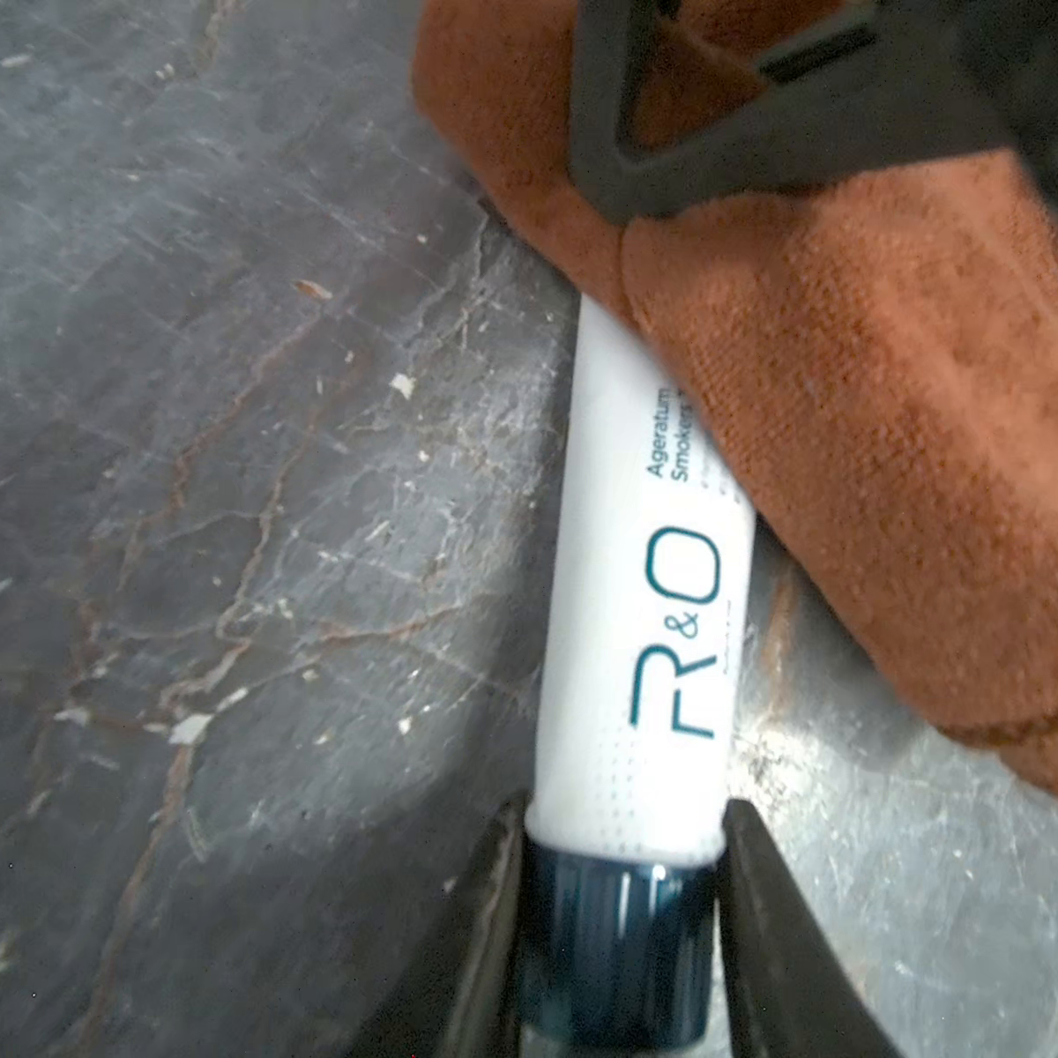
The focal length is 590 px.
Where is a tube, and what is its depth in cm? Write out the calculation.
Location: (656, 512)
Opposite edges: (544, 667), (736, 685)
Apparent size = sqrt((736 - 544)**2 + (685 - 667)**2) = 193 px
True size ~ 3.1 cm
Depth = focal length * true size / apparent size = 590 * 3.1 / 193 = 9.5 cm
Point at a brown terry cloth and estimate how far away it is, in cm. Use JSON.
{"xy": [927, 365], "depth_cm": 9.6}
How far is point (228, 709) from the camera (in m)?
0.094
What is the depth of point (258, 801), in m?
0.092
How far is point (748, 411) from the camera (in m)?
0.101
